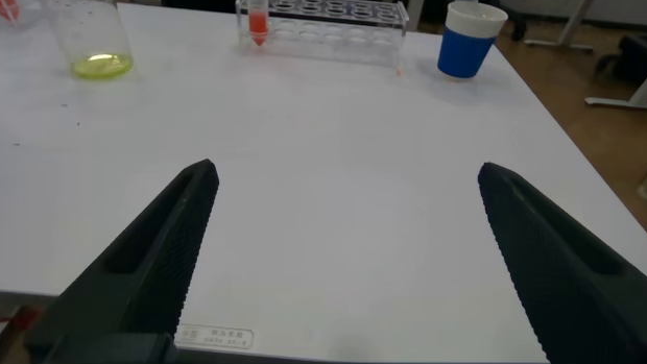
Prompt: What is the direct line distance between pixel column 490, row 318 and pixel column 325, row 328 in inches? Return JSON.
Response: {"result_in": 4.7}

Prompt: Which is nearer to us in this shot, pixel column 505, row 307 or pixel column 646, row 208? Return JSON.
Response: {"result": "pixel column 505, row 307"}

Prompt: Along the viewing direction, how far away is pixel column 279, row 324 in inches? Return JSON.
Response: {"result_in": 8.7}

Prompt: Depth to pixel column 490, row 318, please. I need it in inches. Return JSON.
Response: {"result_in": 9.3}

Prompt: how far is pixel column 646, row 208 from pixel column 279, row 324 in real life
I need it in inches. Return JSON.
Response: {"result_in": 71.9}

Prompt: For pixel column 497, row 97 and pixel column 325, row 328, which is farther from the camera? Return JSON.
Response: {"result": "pixel column 497, row 97"}

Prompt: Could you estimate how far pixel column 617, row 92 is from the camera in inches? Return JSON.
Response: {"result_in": 86.8}

